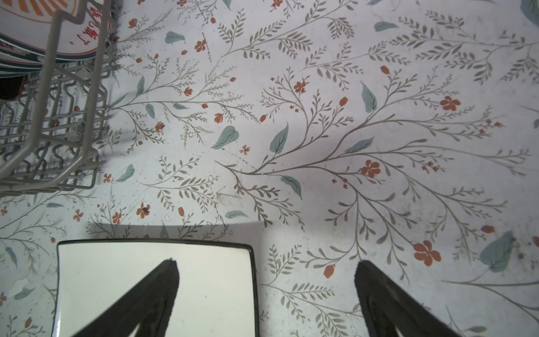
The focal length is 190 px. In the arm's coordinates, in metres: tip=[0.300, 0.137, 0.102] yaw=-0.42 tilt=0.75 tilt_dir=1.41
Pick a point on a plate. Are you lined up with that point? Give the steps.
Plate: pixel (75, 36)
Going straight down, the gripper lands at: (286, 245)
Offset right in the picture ≈ -0.258 m
Offset up in the picture ≈ 0.233 m
Picture right, in the arm's axes = (cos(yaw), sin(yaw)) = (cos(-0.42), sin(-0.42)) = (0.913, -0.408)
Picture up, in the arm's axes = (-sin(yaw), cos(yaw)) = (0.408, 0.913)
Move = offset right * picture right + offset up * picture up = -0.258 * (0.913, -0.408) + 0.233 * (0.408, 0.913) = (-0.140, 0.318) m
New position = tip + move = (0.300, 0.137) + (-0.140, 0.318) = (0.160, 0.455) m
Distance to move = sqrt((-0.140)^2 + 0.318^2) = 0.347 m
Lined up (within 0.02 m)? 0.347 >= 0.02, so no
